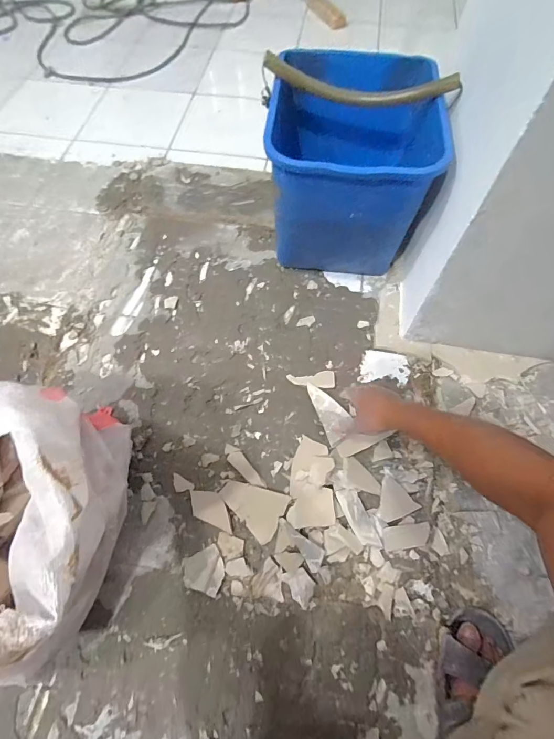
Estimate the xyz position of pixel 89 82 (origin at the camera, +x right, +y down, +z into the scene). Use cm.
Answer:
(-63.8, -97.5, 126.3)

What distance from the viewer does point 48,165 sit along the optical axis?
1062 millimetres

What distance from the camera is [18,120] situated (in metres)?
1.163

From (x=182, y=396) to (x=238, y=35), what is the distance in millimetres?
1435

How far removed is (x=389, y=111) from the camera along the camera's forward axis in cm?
75.3

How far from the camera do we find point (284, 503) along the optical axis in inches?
25.59

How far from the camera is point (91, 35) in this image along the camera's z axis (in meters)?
1.422

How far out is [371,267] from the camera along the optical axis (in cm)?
87.1

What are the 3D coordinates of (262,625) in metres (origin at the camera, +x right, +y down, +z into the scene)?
(-0.022, 0.397, 0.576)

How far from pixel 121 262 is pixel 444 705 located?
102.9cm

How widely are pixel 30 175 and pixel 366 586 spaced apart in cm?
130.2

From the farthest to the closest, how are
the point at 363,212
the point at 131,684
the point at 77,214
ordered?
1. the point at 77,214
2. the point at 363,212
3. the point at 131,684

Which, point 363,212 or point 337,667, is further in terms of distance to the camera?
point 363,212

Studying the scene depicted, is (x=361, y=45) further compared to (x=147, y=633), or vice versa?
(x=361, y=45)

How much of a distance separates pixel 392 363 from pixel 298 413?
23.2 cm

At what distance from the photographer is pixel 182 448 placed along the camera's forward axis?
2.297ft

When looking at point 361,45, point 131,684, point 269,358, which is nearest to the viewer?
point 131,684

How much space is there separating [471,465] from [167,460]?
19.96 inches

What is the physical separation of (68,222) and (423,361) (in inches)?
36.86

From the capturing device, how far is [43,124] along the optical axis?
45.18 inches

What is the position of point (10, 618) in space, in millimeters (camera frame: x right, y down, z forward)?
(-159, 148, 221)

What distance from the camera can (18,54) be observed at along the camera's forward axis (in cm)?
133.8
